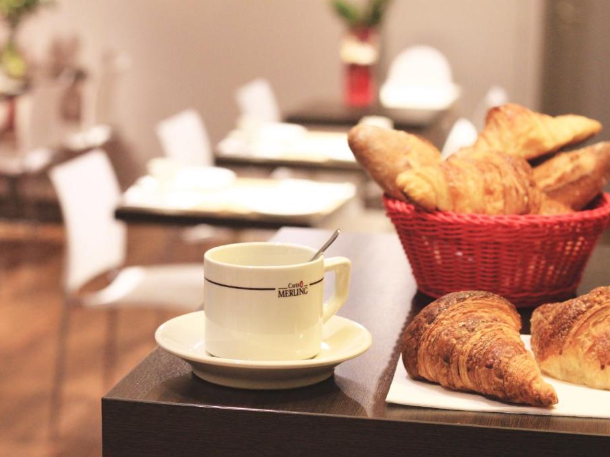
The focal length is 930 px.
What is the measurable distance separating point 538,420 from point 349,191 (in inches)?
79.0

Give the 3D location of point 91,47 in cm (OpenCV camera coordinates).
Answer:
(-133, -112, 575)

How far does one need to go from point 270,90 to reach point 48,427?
320 cm

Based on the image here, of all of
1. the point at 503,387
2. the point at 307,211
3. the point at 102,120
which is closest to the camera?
the point at 503,387

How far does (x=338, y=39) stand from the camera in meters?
5.53

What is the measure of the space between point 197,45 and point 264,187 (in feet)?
10.1

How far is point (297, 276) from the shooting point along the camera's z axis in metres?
0.81

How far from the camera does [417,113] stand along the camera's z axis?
4.11 m

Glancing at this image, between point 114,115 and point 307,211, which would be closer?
point 307,211

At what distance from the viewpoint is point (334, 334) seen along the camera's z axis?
2.98ft

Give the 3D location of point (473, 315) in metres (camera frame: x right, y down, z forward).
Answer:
(0.15, 0.08, 0.82)

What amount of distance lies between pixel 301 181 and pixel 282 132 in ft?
2.28

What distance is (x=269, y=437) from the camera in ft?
2.50

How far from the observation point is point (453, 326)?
80 centimetres

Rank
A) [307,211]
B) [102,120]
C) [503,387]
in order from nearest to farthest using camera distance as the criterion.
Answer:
[503,387], [307,211], [102,120]

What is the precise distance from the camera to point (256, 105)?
454 centimetres

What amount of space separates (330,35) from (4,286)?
8.03 ft

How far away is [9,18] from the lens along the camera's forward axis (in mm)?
5421

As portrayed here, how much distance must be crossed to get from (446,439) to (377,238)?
0.69 metres

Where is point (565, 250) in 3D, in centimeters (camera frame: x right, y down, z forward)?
(29, 3, 105)

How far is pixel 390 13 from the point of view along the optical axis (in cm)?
546

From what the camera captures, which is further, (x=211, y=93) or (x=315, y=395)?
(x=211, y=93)

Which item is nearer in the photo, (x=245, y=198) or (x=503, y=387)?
(x=503, y=387)
